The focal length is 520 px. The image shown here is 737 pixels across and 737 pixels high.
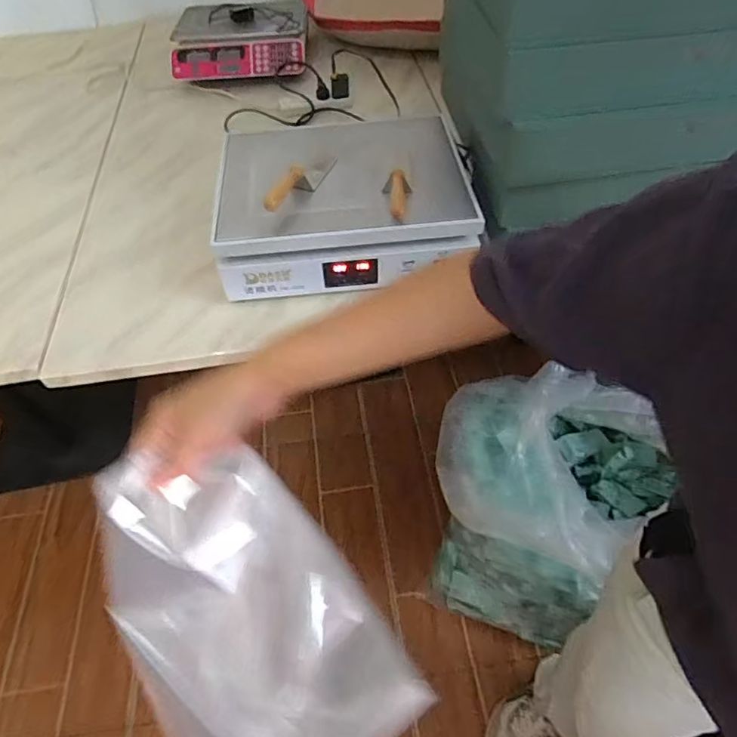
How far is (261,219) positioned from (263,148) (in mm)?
164

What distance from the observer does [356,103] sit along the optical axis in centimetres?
123.5

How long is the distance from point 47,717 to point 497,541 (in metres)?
1.050

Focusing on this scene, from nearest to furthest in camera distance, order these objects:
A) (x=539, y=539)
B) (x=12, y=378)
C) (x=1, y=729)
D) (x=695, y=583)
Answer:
(x=695, y=583) → (x=12, y=378) → (x=539, y=539) → (x=1, y=729)

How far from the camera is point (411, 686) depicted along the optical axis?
32.7cm

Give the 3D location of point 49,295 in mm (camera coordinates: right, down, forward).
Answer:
(-571, -134, 905)

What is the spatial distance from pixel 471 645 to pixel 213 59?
1.561m

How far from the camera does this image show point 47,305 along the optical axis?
893 millimetres

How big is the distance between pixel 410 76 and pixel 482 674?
1.451 m

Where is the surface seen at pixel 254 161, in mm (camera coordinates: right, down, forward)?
(-195, -355, 844)

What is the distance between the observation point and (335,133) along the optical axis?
3.015ft

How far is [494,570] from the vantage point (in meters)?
1.089

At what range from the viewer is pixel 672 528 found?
498 millimetres

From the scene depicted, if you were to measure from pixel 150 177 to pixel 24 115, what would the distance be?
21.68 inches

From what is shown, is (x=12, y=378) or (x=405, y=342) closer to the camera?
(x=405, y=342)

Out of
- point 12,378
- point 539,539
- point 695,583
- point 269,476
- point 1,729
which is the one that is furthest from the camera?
point 1,729

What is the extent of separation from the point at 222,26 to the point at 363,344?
131.0 centimetres

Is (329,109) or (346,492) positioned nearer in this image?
(329,109)

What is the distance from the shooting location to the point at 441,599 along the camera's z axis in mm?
1303

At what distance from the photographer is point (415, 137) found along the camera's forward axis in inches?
35.95

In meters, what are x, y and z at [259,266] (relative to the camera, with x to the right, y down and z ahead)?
(-0.175, -0.166, 0.812)

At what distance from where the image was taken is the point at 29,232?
3.479 feet

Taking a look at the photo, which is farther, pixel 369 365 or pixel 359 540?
pixel 359 540
